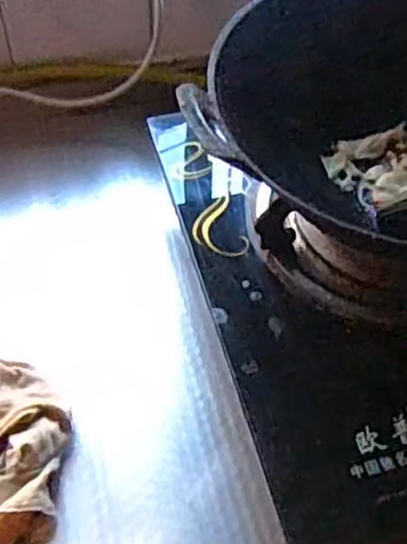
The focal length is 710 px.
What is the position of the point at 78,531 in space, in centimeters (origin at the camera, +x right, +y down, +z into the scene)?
(-8.6, 17.8, 51.5)

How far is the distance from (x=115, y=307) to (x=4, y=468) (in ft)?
1.420

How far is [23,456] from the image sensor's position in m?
0.504

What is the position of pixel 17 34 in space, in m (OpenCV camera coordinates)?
(-0.187, -0.239, 0.705)

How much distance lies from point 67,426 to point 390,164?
314 mm

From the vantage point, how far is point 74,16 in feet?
2.322

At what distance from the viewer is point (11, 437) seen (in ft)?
1.683

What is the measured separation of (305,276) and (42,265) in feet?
1.819

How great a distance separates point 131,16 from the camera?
714 mm

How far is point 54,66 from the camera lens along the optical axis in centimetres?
74.4

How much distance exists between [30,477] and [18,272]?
1.758 ft

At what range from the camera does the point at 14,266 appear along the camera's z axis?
3.278 feet

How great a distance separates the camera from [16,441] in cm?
50.9

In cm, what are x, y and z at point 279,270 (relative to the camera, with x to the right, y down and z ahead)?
(5.9, -0.2, 54.4)

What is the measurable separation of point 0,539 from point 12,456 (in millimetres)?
52

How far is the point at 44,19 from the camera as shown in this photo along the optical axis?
70.3 centimetres

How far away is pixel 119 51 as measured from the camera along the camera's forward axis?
2.426ft
